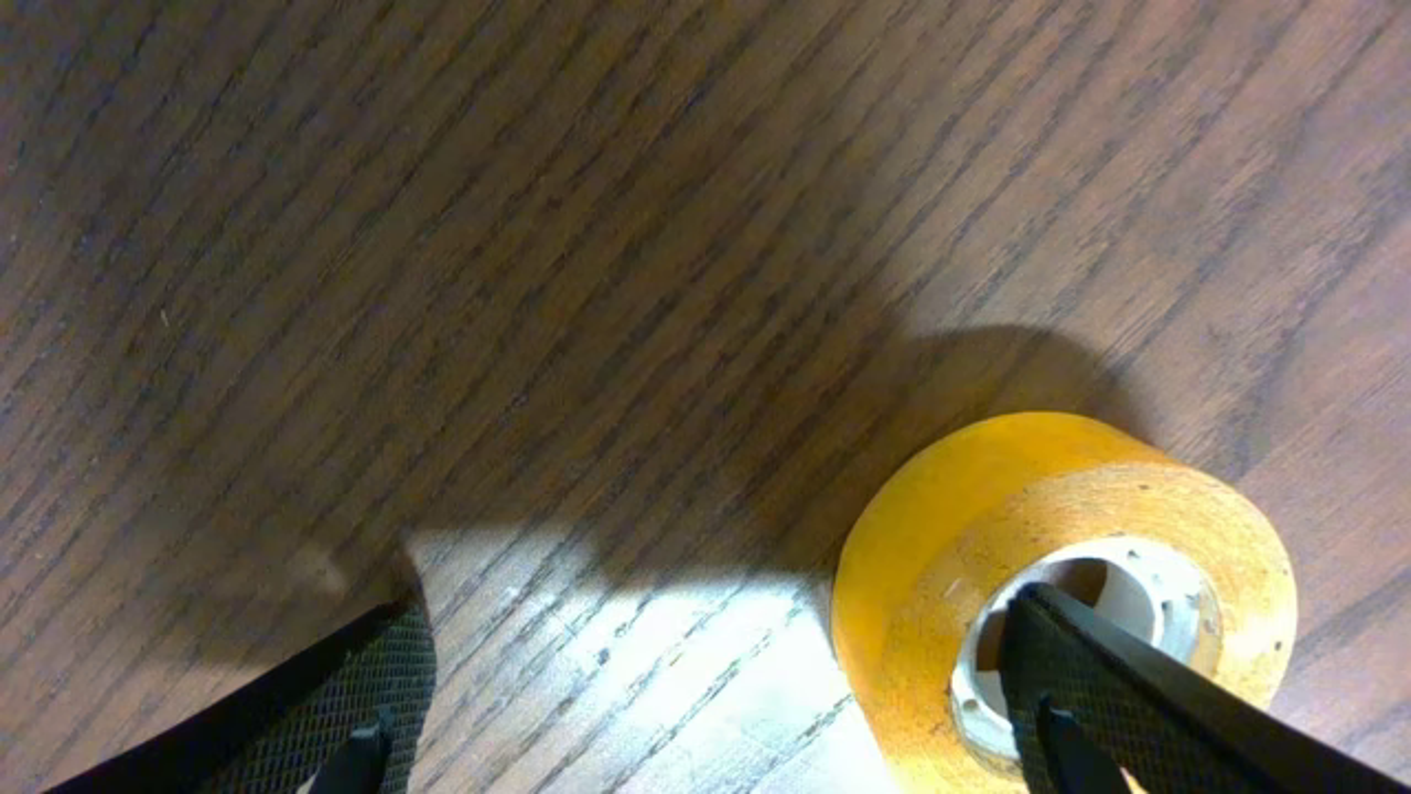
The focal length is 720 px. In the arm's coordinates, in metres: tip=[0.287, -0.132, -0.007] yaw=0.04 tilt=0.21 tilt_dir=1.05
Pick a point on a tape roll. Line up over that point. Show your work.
Tape roll: pixel (1037, 484)
Where the gripper would land: (692, 627)
Error right in the picture ≈ 0.036 m
Error up in the picture ≈ 0.028 m
Picture right, in the arm's axes = (cos(yaw), sin(yaw)) = (cos(0.04), sin(0.04)) = (0.999, 0.040)
Picture up, in the arm's axes = (-sin(yaw), cos(yaw)) = (-0.040, 0.999)
Move = error right · picture right + error up · picture up = 0.036 · (0.999, 0.040) + 0.028 · (-0.040, 0.999) = (0.035, 0.029) m
Target = tip + move = (0.287, -0.132) + (0.035, 0.029) = (0.322, -0.103) m
Distance to move = √(0.035² + 0.029²) = 0.045 m
Lined up before the move (within 0.02 m)? 0.045 ≥ 0.02, so no
